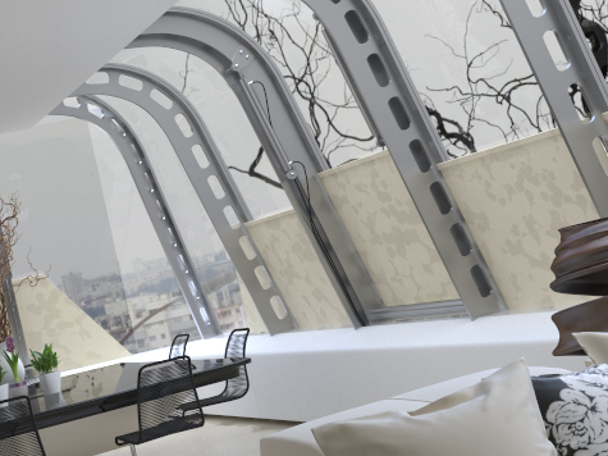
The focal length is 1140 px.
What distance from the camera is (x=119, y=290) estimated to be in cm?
1145

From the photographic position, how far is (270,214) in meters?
9.52

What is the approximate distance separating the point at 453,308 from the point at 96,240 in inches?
190

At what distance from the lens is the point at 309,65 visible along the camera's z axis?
26.1 ft

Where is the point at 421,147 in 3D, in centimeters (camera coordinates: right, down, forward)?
(75, -51, 723)

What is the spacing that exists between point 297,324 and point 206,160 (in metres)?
1.65

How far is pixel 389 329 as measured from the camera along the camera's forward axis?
803 centimetres

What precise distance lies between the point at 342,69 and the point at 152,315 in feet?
17.1

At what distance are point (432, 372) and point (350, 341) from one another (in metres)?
1.20

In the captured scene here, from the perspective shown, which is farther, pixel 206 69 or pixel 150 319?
pixel 150 319

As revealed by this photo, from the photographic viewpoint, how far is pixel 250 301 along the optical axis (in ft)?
34.7

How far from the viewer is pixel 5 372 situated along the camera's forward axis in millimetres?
8047

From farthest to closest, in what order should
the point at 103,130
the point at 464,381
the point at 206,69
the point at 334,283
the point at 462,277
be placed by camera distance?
the point at 103,130
the point at 206,69
the point at 334,283
the point at 462,277
the point at 464,381

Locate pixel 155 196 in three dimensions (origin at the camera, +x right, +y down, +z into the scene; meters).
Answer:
(-1.47, -0.31, 11.27)

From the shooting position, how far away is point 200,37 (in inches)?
321

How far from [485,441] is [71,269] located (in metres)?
8.97

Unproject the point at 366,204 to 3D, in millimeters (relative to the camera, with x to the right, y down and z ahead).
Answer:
(444, -166, 8041)

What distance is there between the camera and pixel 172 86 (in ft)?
31.7

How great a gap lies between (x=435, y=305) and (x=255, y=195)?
2.39m

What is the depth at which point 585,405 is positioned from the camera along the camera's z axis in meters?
2.93

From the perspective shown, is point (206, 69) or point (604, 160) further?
point (206, 69)

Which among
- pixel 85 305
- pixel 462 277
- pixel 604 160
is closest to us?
pixel 604 160

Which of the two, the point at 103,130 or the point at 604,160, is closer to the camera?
the point at 604,160
